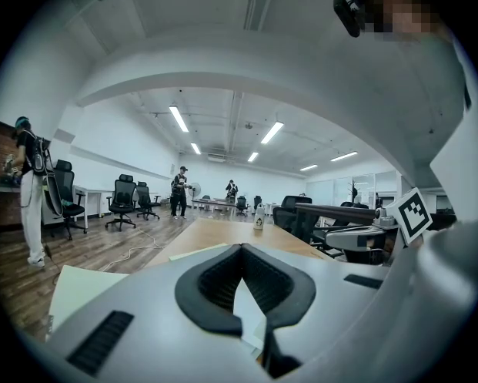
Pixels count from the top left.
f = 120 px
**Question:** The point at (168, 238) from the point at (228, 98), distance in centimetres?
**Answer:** 355 cm

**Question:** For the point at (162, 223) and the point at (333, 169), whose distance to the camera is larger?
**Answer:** the point at (333, 169)

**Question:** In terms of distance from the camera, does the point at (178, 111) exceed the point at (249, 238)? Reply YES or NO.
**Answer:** YES

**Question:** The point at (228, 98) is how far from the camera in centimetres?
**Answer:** 250 cm

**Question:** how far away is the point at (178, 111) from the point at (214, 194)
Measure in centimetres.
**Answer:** 419 cm

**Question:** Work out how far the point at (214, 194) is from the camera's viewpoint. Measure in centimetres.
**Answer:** 594 cm

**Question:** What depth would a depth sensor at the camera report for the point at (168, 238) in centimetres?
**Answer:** 197 cm

